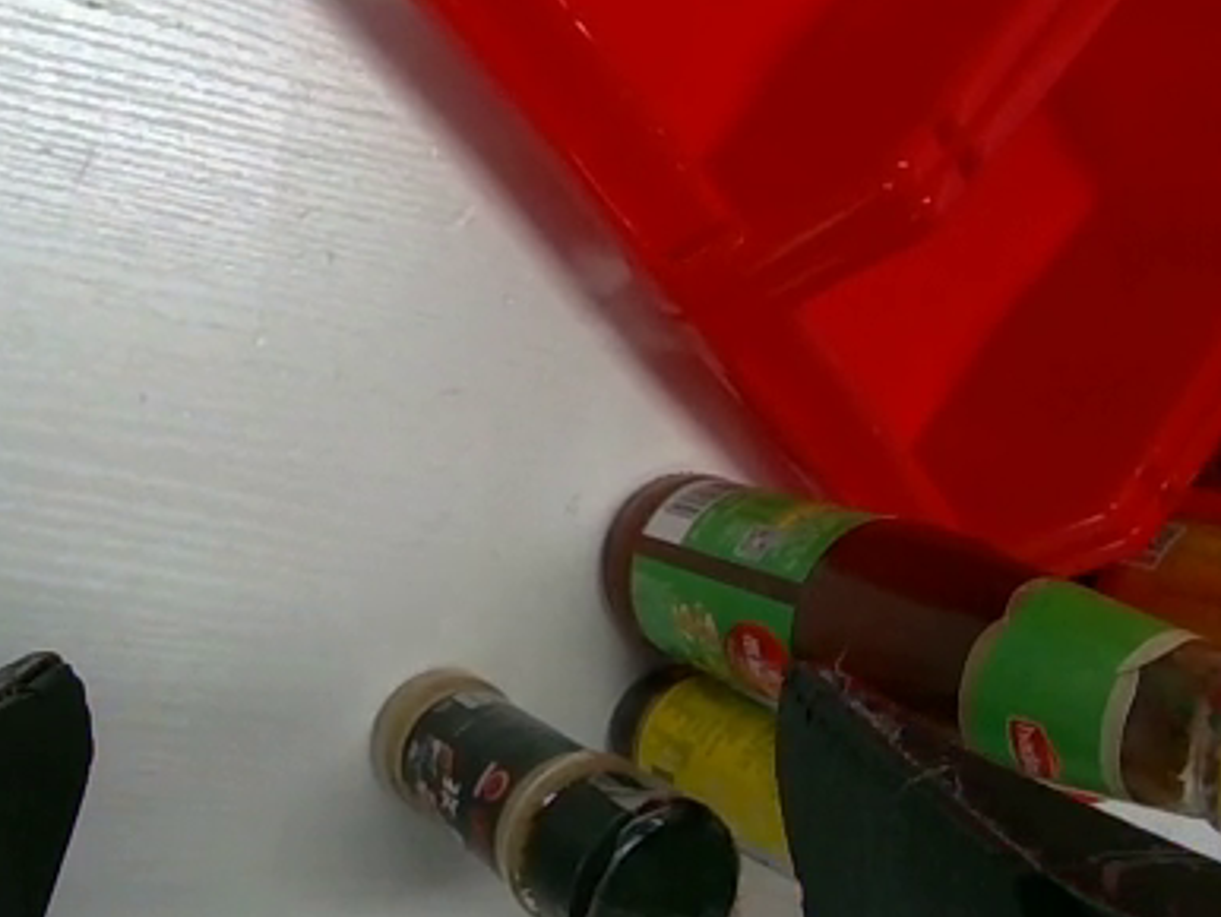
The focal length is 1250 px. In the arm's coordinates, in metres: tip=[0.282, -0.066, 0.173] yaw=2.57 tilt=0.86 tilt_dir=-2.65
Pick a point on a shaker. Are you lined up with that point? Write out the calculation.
Shaker: at (570, 823)
Where the gripper would land if lowered vertically: (111, 521)
Error right in the image ≈ 0.070 m
Error up in the image ≈ -0.057 m
Image right, in the arm's axes = (cos(yaw), sin(yaw)) = (cos(2.57), sin(2.57)) = (-0.841, 0.541)
Image up, in the arm's axes = (-sin(yaw), cos(yaw)) = (-0.541, -0.841)
Move = error right * image right + error up * image up = 0.070 * (-0.841, 0.541) + (-0.057) * (-0.541, -0.841) = (-0.028, 0.086) m
Target = tip + move = (0.282, -0.066) + (-0.028, 0.086) = (0.254, 0.020) m
Length of the move = sqrt((-0.028)^2 + 0.086^2) = 0.090 m
Lined up (within 0.02 m)? 0.090 >= 0.02, so no
